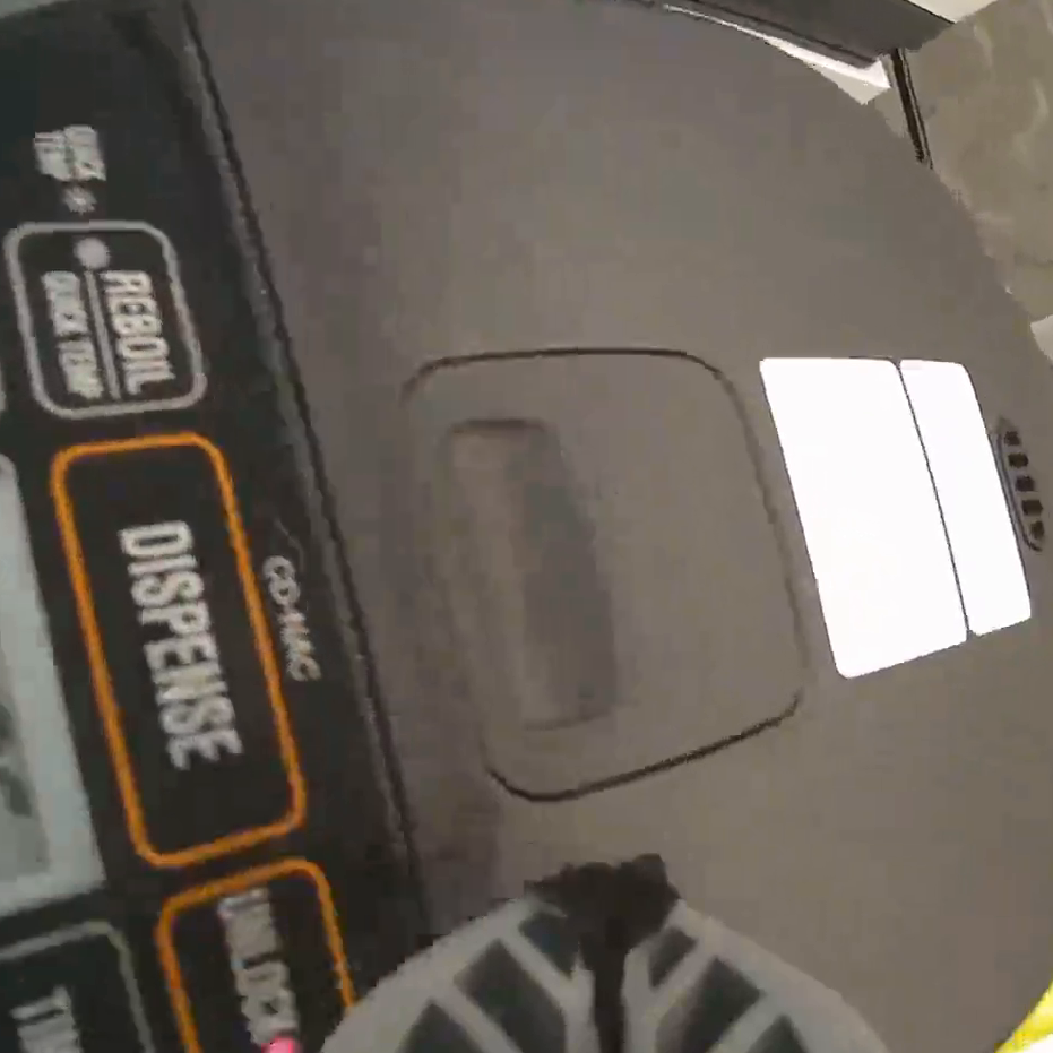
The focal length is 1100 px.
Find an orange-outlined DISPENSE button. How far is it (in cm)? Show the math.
Pixel: (187, 676)
Endpoints: (133, 438), (225, 851)
Span in the image = √((225 - 133)² + (851 - 438)²) = 423 px
Real span ≈ 4.5 cm
Distance from the camera = focal length × real span / span in the image = 1100 × 4.5 / 423 = 11.7 cm
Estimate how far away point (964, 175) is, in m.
0.522
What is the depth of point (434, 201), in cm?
14.6
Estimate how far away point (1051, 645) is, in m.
0.222
